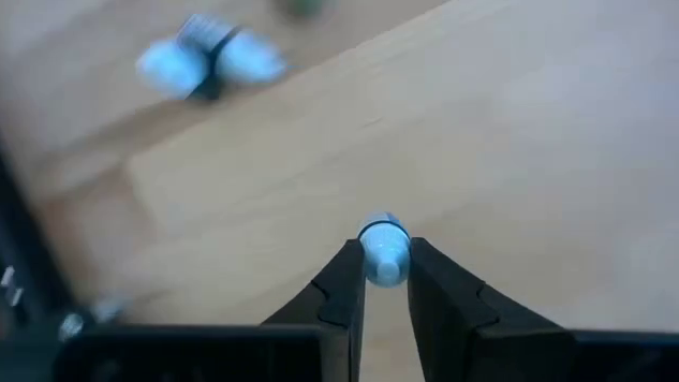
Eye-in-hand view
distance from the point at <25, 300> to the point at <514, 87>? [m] 0.262 m
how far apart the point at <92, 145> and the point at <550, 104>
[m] 0.235 m
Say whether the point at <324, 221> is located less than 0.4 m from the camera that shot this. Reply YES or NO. YES
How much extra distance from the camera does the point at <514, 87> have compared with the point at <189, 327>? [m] 0.135 m
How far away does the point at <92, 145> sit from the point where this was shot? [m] 0.182 m
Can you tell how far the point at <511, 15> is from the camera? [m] 0.169 m
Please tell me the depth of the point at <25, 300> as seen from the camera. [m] 0.169 m
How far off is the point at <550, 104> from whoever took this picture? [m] 0.170 m
